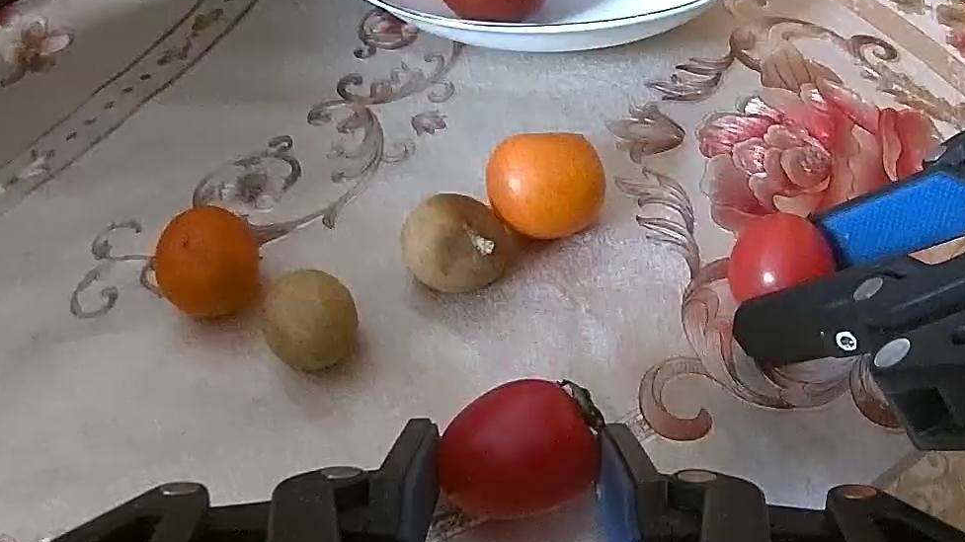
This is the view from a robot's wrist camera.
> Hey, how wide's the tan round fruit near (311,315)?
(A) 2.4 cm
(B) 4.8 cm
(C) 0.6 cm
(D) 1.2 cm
(A) 2.4 cm
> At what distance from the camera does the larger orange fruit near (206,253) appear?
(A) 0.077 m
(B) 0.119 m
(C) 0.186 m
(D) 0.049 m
(C) 0.186 m
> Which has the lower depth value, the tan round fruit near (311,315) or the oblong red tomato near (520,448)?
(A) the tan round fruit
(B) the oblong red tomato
(B) the oblong red tomato
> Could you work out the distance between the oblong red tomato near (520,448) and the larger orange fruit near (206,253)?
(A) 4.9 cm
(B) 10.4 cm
(B) 10.4 cm
